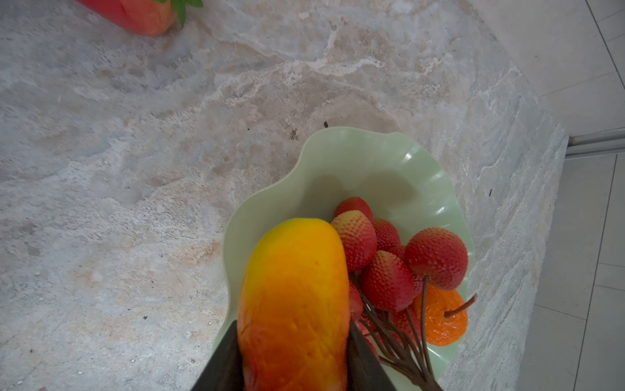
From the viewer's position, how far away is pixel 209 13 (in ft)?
0.541

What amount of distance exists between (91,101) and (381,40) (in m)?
0.257

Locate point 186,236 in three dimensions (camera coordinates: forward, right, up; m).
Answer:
(0.164, -0.087, -0.021)

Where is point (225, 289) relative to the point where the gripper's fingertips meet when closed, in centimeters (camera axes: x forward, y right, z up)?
(8.2, -6.1, -1.2)

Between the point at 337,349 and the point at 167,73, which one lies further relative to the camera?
the point at 167,73

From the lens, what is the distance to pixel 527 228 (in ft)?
1.204

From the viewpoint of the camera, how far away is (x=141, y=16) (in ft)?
0.410

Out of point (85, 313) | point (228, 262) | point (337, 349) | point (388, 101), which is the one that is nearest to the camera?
point (337, 349)

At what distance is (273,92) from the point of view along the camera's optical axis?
18.7 centimetres

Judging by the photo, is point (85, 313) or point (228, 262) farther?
point (85, 313)

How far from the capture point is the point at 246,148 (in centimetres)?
17.9

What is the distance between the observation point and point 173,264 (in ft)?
0.528

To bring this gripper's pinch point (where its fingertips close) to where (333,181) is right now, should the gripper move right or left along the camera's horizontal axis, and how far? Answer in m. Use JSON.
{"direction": "right", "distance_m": 0.026}

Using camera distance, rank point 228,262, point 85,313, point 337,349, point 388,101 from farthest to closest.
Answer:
1. point 388,101
2. point 85,313
3. point 228,262
4. point 337,349

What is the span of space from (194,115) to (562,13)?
1.562 ft

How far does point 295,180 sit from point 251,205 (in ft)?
0.096

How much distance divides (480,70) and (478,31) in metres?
0.048

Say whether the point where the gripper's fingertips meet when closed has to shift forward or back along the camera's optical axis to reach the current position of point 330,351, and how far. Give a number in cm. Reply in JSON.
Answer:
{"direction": "back", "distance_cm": 2.0}

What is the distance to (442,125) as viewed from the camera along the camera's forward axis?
0.276 meters

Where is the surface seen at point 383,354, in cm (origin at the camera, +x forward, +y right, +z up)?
(13.8, 5.1, -8.8)

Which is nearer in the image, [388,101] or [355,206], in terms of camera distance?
[355,206]

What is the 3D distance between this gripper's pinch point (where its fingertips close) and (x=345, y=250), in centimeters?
6.2

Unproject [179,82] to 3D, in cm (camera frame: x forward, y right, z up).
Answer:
(15.9, -9.0, 8.4)

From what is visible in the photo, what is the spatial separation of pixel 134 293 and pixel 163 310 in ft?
0.072

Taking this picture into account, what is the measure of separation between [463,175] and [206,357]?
351 mm

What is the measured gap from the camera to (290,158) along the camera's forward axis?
0.639 ft

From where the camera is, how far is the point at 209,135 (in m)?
0.168
